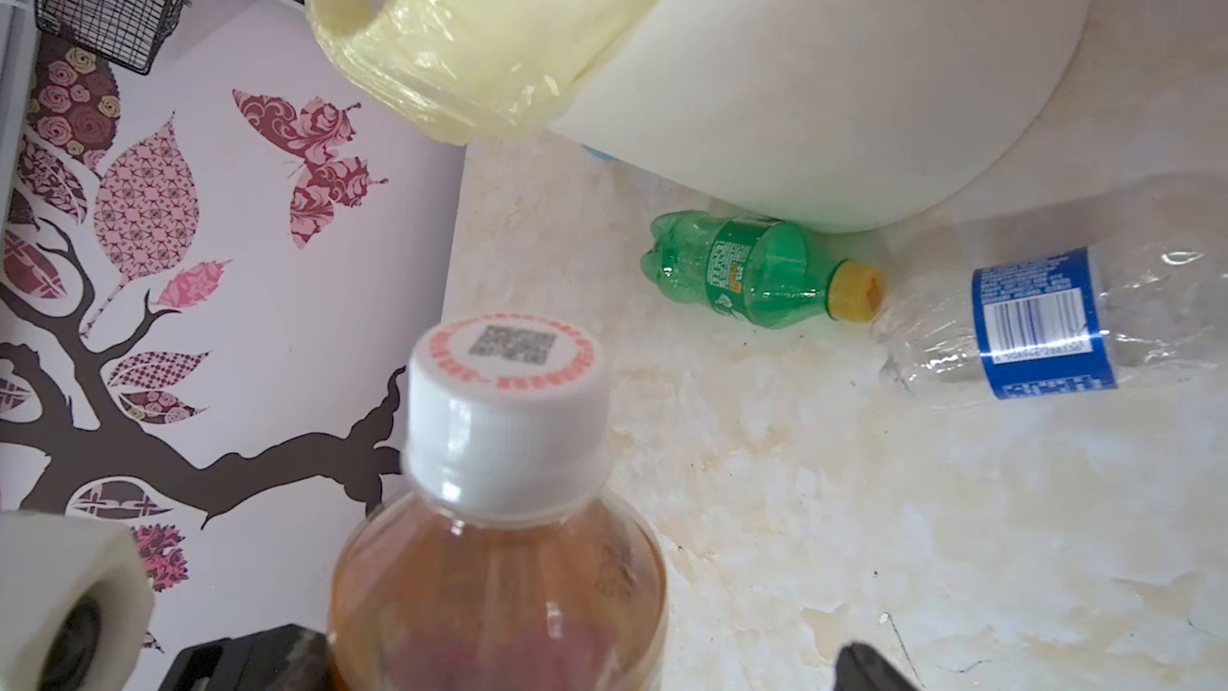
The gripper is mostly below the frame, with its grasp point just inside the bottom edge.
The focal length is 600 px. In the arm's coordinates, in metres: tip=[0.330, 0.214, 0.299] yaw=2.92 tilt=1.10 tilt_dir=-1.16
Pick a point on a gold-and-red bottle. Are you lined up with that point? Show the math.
Gold-and-red bottle: at (497, 608)
Where the gripper would land if lowered straight down: (576, 682)
Offset right in the image ≈ 0.004 m
Offset up in the image ≈ 0.011 m
Image right, in the arm's axes = (cos(yaw), sin(yaw)) = (cos(2.92), sin(2.92)) = (-0.976, 0.220)
Image up, in the arm's axes = (-sin(yaw), cos(yaw)) = (-0.220, -0.976)
Move = offset right × image right + offset up × image up = 0.004 × (-0.976, 0.220) + 0.011 × (-0.220, -0.976) = (-0.006, -0.010) m
Target = tip + move = (0.330, 0.214) + (-0.006, -0.010) = (0.324, 0.204) m
Length of the move = √((-0.006)² + (-0.010)²) = 0.012 m
Lined up (within 0.02 m)? 0.012 < 0.02, so yes
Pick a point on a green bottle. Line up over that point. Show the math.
Green bottle: at (753, 267)
Where the gripper would land if lowered straight down: (576, 682)
Offset right in the image ≈ -0.094 m, ignoring height (the point only appears right of the landing spot because of the viewpoint)
Offset up in the image ≈ 0.170 m
Image right, in the arm's axes = (cos(yaw), sin(yaw)) = (cos(2.92), sin(2.92)) = (-0.976, 0.220)
Image up, in the arm's axes = (-sin(yaw), cos(yaw)) = (-0.220, -0.976)
Move = offset right × image right + offset up × image up = -0.094 × (-0.976, 0.220) + 0.170 × (-0.220, -0.976) = (0.054, -0.187) m
Target = tip + move = (0.330, 0.214) + (0.054, -0.187) = (0.384, 0.027) m
Length of the move = √(0.054² + (-0.187)²) = 0.195 m
Already lined up (within 0.02 m)? 0.195 ≥ 0.02, so no
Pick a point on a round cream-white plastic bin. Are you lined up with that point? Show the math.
Round cream-white plastic bin: at (848, 59)
Where the gripper would land if lowered straight down: (576, 682)
Offset right in the image ≈ 0.013 m
Offset up in the image ≈ 0.180 m
Image right, in the arm's axes = (cos(yaw), sin(yaw)) = (cos(2.92), sin(2.92)) = (-0.976, 0.220)
Image up, in the arm's axes = (-sin(yaw), cos(yaw)) = (-0.220, -0.976)
Move = offset right × image right + offset up × image up = 0.013 × (-0.976, 0.220) + 0.180 × (-0.220, -0.976) = (-0.052, -0.173) m
Target = tip + move = (0.330, 0.214) + (-0.052, -0.173) = (0.278, 0.041) m
Length of the move = √((-0.052)² + (-0.173)²) = 0.181 m
Lined up (within 0.02 m)? 0.181 ≥ 0.02, so no
